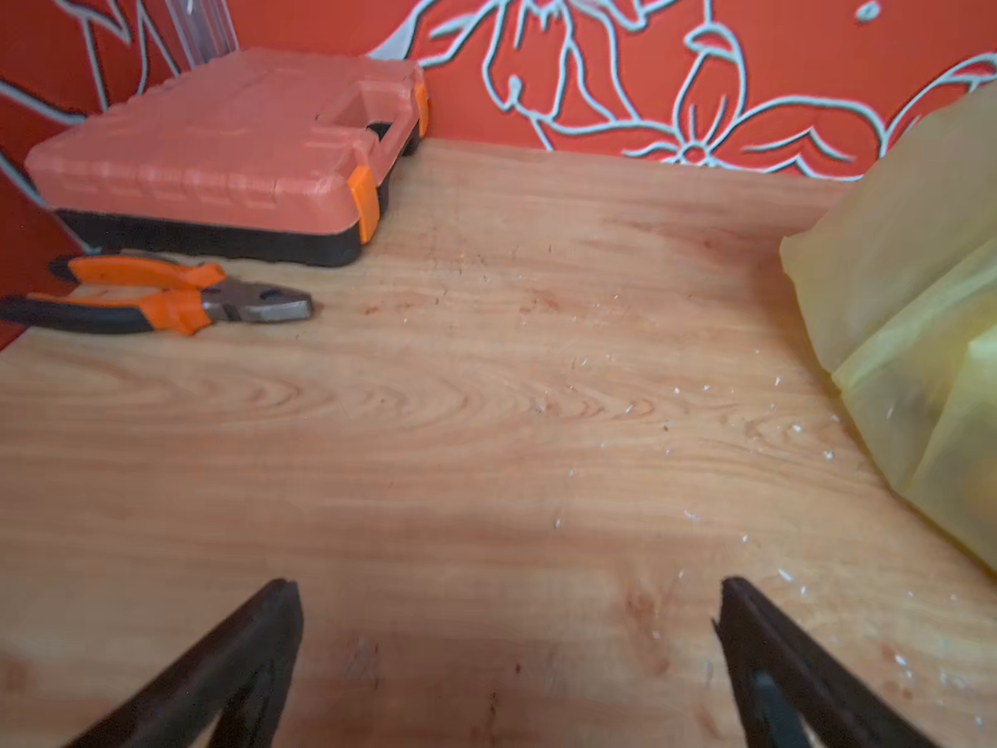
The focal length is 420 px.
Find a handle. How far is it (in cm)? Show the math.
Pixel: (103, 268)
Endpoints: (48, 266), (225, 277)
Span in pixels = √((225 - 48)² + (277 - 266)²) = 177 px
Real span ≈ 10.9 cm
Depth = focal length × real span / span in pixels = 420 × 10.9 / 177 = 25.9 cm
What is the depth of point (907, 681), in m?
0.15
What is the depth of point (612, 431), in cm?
21.4
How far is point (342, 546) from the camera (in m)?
0.17
